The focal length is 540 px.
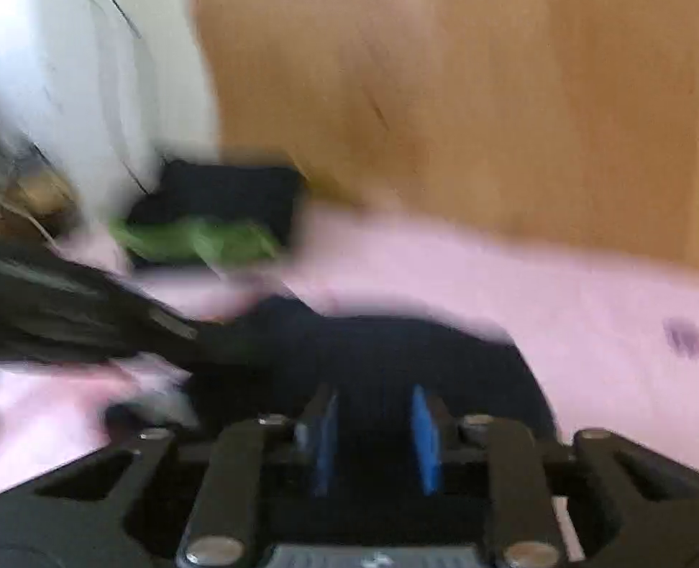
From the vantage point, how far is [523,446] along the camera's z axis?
0.088m

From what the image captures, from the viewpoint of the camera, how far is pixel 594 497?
0.071 m

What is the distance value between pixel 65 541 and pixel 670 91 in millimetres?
392

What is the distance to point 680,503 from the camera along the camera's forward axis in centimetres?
6.0

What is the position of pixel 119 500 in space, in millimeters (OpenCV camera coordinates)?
(-34, 31, 68)

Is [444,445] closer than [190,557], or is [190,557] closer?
[190,557]

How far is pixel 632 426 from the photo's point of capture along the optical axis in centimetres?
33.8

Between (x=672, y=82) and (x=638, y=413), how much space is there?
0.792 feet

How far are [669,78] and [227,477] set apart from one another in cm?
36.6

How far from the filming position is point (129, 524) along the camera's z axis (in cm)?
6.4

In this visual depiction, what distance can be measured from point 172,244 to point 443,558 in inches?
21.46

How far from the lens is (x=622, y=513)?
61 mm

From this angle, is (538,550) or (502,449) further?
(502,449)

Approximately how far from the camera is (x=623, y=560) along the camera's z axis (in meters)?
0.051

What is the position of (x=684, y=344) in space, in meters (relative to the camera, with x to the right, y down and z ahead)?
(0.278, 0.049, 0.382)

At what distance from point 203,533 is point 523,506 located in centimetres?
4.4

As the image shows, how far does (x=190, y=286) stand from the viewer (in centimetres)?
54.7

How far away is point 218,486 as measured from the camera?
0.247 feet

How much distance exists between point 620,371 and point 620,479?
36.7 cm

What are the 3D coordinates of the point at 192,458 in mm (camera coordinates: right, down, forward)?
(-28, 30, 89)
